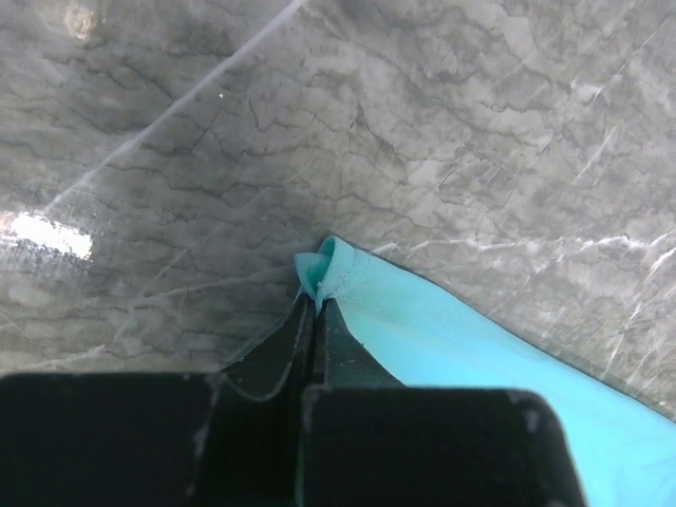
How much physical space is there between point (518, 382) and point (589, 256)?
0.074 meters

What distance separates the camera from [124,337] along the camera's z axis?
0.133m

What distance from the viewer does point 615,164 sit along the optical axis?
18.5 centimetres

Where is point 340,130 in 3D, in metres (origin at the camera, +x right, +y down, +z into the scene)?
(0.001, -0.040, 0.133)

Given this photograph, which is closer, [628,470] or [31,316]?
[31,316]

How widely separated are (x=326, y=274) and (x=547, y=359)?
5.75 inches

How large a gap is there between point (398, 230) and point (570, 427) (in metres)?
0.191

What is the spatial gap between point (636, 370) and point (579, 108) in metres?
0.192

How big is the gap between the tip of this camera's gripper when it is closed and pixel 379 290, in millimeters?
26

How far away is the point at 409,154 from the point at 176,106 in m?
0.077

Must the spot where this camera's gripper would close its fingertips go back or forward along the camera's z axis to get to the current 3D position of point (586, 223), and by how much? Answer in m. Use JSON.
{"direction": "forward", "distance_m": 0.044}

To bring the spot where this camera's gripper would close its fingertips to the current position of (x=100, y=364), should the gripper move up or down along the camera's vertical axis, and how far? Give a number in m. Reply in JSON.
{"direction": "down", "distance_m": 0.018}

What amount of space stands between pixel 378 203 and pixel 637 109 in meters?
0.126

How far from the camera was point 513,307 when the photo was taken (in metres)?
0.197

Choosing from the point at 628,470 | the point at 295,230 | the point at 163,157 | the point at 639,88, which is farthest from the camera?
the point at 628,470

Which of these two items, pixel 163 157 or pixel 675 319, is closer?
pixel 163 157

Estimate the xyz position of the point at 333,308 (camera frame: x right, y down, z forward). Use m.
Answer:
(-0.001, 0.016, 0.128)

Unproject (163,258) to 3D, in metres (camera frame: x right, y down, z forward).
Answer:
(-0.054, 0.001, 0.128)

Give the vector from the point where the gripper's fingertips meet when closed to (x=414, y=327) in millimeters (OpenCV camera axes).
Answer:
(39, 13, 27)

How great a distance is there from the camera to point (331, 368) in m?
0.083

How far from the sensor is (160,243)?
4.97 inches

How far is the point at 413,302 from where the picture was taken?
0.558ft

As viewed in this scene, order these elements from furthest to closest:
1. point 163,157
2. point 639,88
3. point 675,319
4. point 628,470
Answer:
point 628,470, point 675,319, point 639,88, point 163,157

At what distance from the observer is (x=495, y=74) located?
5.72 inches

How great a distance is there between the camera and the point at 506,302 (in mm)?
194

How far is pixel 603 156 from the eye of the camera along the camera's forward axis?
7.09 inches
